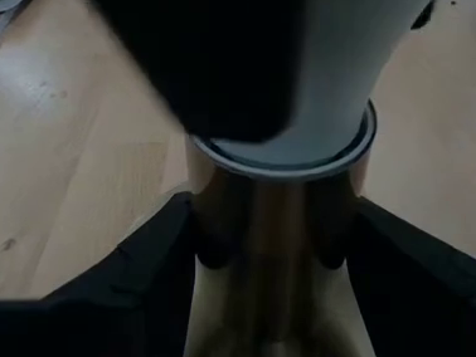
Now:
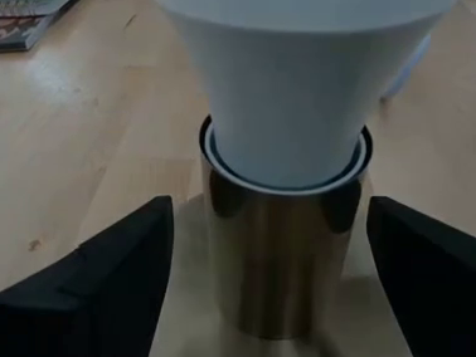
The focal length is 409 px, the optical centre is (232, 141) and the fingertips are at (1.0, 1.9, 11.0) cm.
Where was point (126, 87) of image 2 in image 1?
[93, 76]
